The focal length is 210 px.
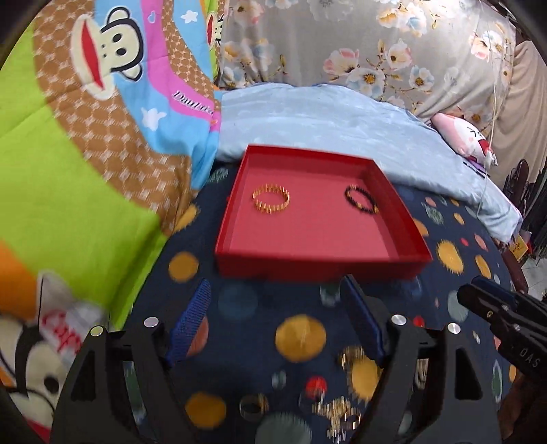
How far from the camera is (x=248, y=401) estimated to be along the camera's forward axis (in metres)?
0.127

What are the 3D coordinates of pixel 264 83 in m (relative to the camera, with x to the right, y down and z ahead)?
(-0.047, -0.721, 0.920)

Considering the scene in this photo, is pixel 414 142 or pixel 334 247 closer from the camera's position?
pixel 334 247

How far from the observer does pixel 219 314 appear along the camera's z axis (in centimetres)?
18.6

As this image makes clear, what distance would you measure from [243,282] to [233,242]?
58mm

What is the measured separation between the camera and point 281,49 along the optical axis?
785 mm

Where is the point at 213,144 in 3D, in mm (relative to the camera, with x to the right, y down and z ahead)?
(-114, -147, 369)

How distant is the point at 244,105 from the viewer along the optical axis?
0.622 meters

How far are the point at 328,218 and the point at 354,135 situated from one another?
0.340m

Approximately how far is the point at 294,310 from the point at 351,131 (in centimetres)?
52.2

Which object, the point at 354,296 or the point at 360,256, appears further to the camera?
the point at 360,256

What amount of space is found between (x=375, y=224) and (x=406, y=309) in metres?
0.145

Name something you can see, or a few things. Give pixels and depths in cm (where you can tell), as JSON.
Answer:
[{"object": "ring", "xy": [254, 407]}, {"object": "bright monkey-print quilt", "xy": [85, 154]}, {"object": "red tray", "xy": [321, 270], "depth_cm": 20.1}, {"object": "dark bead bracelet", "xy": [361, 199]}, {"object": "pink plush", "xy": [465, 137]}, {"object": "pale blue blanket", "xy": [342, 120], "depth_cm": 61.8}]

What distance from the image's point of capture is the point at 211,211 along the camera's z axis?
0.970ft

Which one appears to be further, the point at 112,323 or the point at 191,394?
the point at 112,323

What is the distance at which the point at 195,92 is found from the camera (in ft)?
1.440

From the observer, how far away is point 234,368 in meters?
0.149

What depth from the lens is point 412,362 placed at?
45 mm
